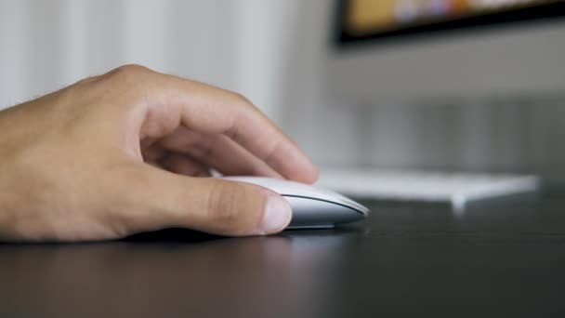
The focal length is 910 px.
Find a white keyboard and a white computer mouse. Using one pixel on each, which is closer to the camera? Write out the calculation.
White keyboard: pixel (426, 184), depth ≈ 68.8 cm
White computer mouse: pixel (309, 203), depth ≈ 49.1 cm
Depths: 49.1 < 68.8
Answer: white computer mouse
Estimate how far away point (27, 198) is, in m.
0.44
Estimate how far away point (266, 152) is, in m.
0.55
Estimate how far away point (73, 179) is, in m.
0.44
